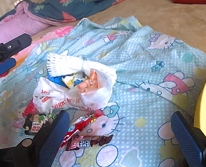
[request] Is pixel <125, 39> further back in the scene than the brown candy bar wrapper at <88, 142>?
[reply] yes
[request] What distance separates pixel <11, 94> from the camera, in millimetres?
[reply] 392 mm
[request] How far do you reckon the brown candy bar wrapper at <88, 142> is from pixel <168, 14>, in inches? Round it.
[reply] 21 in
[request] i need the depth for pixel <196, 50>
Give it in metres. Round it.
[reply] 0.26 m
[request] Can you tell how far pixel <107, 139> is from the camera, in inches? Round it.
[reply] 7 in
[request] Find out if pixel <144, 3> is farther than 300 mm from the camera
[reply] yes
